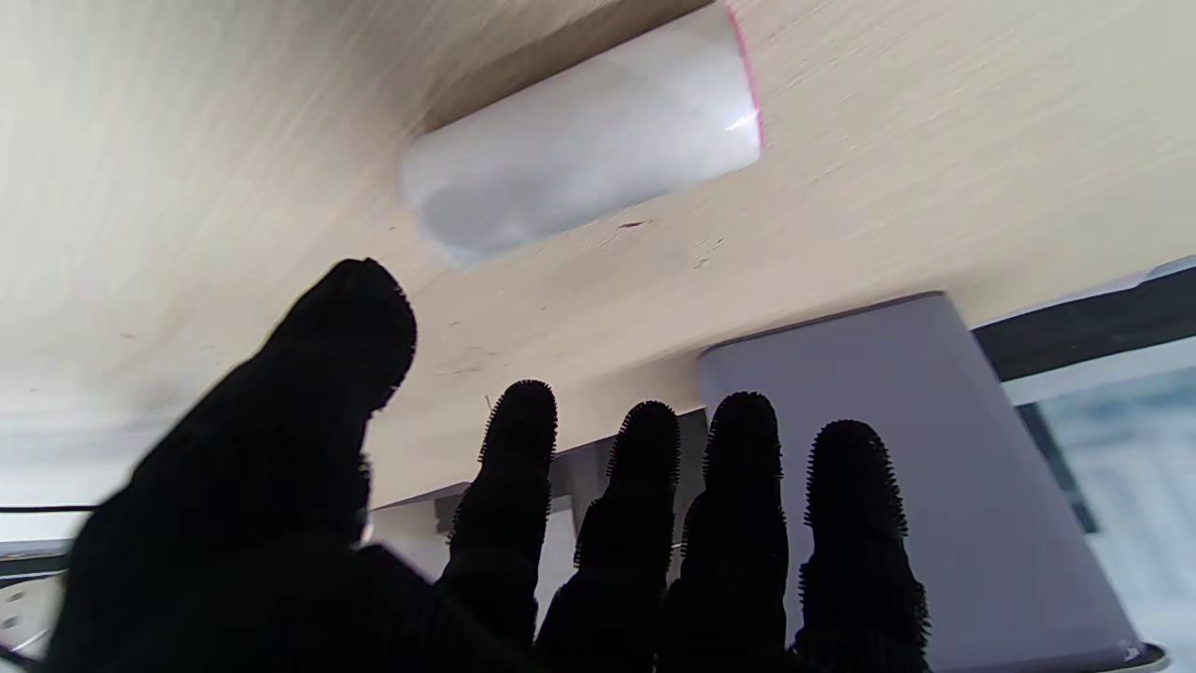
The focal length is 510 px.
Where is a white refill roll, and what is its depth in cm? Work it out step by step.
Location: (633, 127)
Edge pixels: (416, 210), (751, 76)
Apparent span = √((751 - 416)² + (210 - 76)²) = 361 px
Actual span ≈ 10.4 cm
Depth = focal length × actual span / apparent span = 510 × 10.4 / 361 = 14.7 cm
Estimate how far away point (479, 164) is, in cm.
15.1
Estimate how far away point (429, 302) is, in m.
0.276
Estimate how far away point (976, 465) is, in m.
0.323
